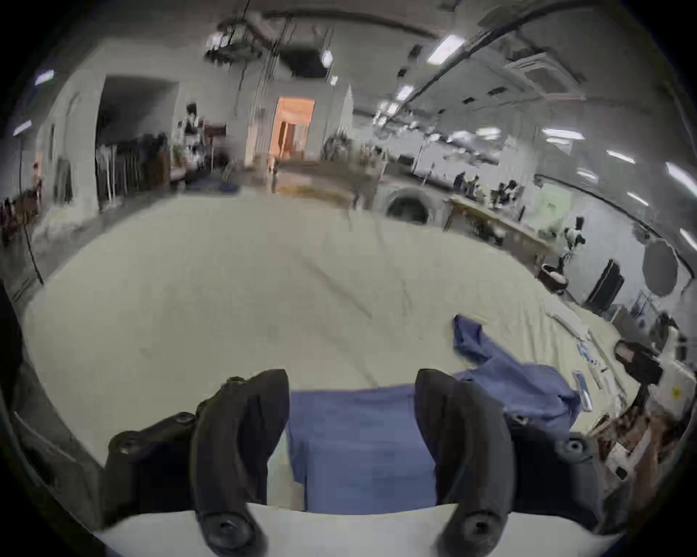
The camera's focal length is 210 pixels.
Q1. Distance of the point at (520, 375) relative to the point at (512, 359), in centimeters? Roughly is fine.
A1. 6

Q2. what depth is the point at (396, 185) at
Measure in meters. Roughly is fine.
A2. 1.43

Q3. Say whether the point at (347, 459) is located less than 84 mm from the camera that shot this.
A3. No

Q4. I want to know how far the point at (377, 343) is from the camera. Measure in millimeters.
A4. 338

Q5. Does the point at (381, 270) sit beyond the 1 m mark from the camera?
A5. No

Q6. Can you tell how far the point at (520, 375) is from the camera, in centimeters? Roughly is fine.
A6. 30

